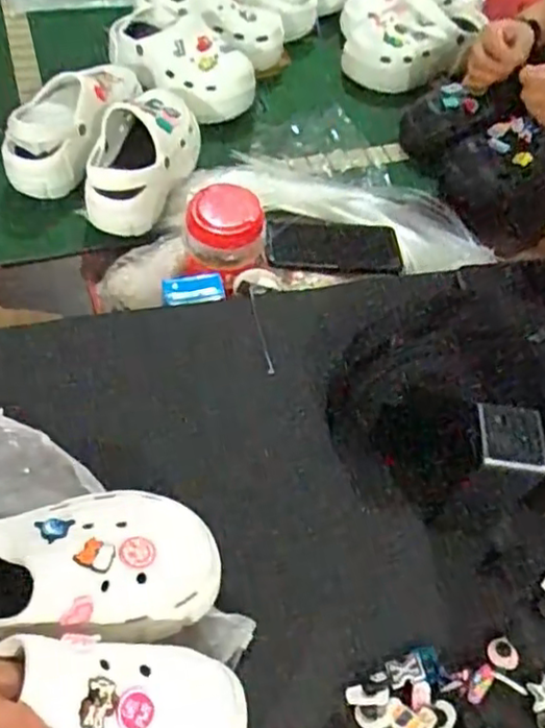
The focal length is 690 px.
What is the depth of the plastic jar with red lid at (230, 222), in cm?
79.0
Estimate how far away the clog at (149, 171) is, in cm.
92.3
